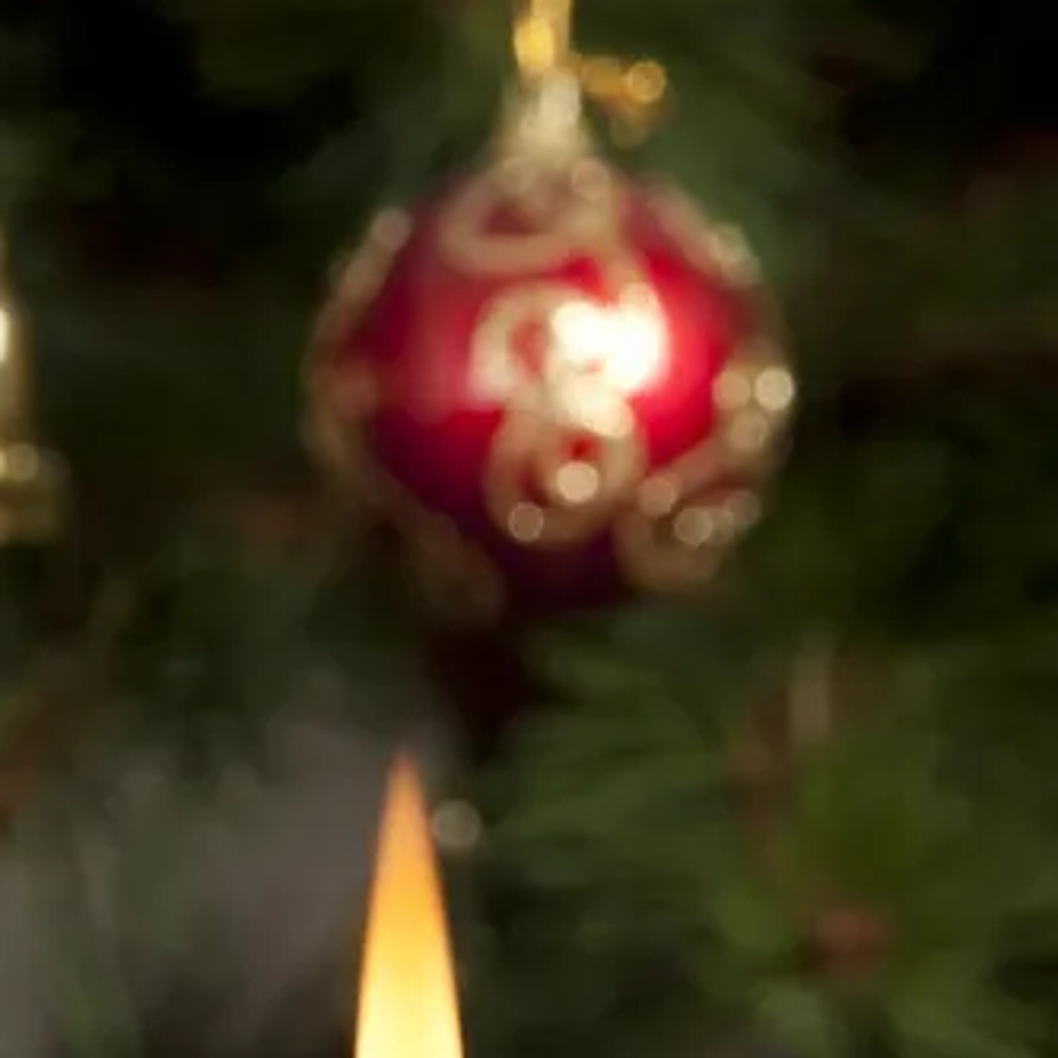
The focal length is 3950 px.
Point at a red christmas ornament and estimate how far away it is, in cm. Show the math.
Pixel: (554, 379)
Endpoints: (420, 208), (706, 576)
Size in pixels = √((706 - 420)² + (576 - 208)²) = 466 px
Physical size ≈ 5.9 cm
Depth = focal length × physical size / size in pixels = 3950 × 5.9 / 466 = 50.0 cm
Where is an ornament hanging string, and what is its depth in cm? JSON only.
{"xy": [560, 55], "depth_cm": 51.7}
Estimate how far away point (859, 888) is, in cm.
50.4
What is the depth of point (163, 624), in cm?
57.2
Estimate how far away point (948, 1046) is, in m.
0.52
